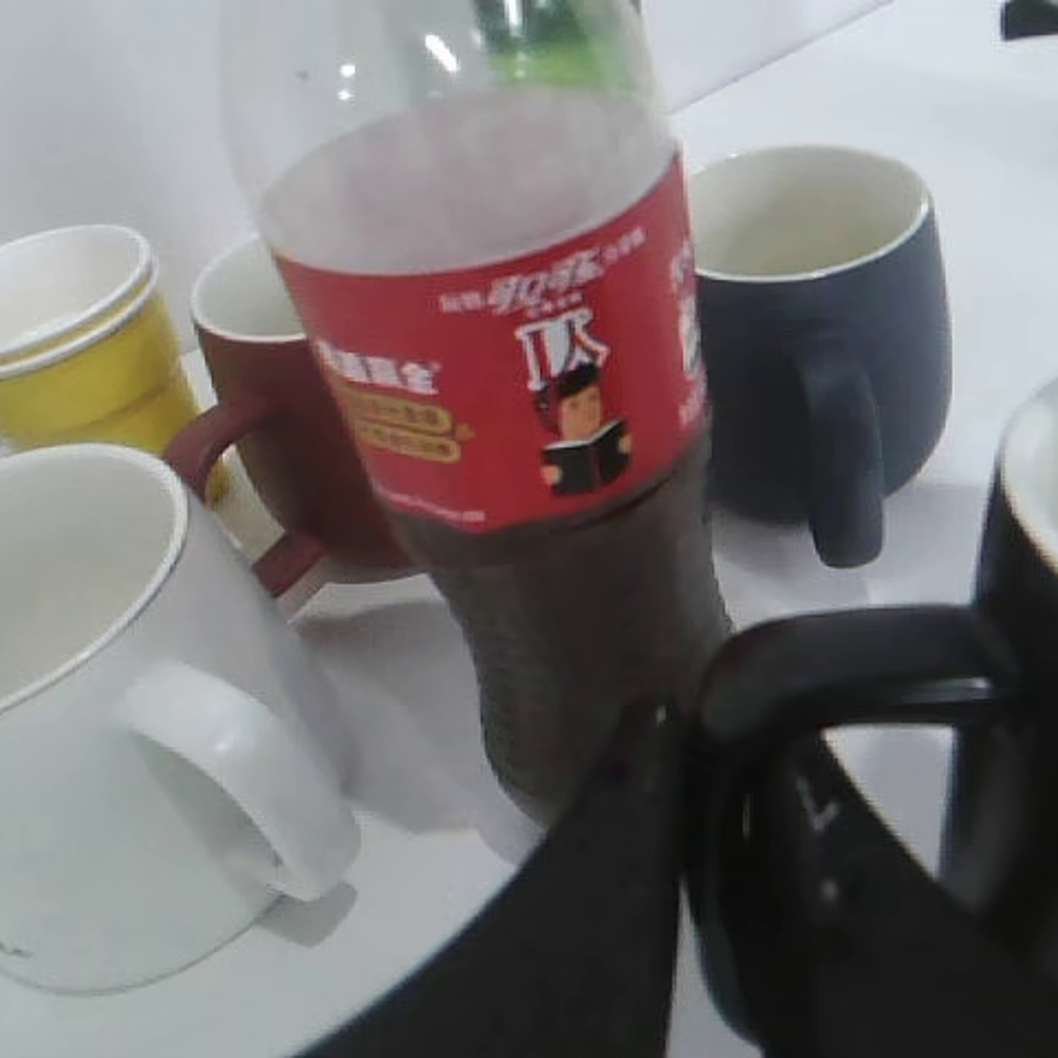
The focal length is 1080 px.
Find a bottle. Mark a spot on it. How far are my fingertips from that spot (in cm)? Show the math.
Where the fingertips would meet: at (714, 812), depth: about 12.0 cm
Bottle: at (457, 166), depth: about 14.3 cm
Ahead = object depth - fingertip depth = 14.3 - 12.0 = 2.3 cm
Right of the fingertips: about -3.3 cm
Down from the fingertips: about -7.8 cm
Total distance = sqrt(ahead^2 + right^2 + down^2) = sqrt(2.3^2 + (-3.3)^2 + (-7.8)^2) = 8.8 cm
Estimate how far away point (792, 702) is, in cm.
9.6
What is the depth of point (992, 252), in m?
0.418
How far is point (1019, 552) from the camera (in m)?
0.096
